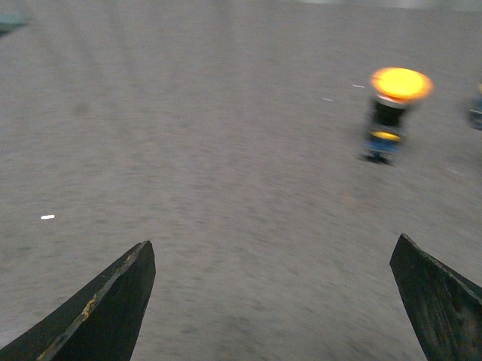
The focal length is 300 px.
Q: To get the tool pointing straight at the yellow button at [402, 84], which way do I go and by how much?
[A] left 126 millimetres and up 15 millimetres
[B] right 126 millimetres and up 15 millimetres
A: [B]
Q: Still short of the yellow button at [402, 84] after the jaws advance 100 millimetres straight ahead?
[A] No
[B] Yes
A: [B]
